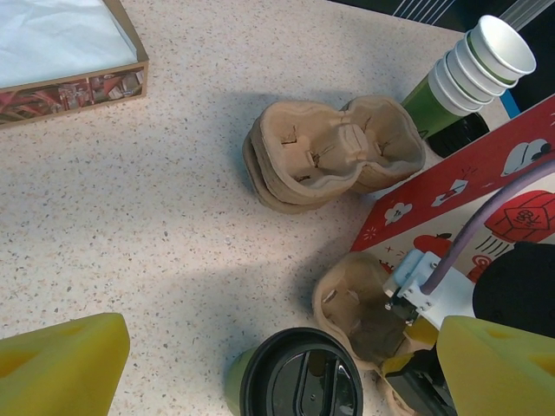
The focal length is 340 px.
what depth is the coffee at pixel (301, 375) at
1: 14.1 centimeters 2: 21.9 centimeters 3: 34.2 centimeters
2: 21.9 centimeters
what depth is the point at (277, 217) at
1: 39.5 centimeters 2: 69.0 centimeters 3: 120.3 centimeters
1: 39.5 centimeters
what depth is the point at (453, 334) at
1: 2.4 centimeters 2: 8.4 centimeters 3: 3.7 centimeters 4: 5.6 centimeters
2: 8.4 centimeters
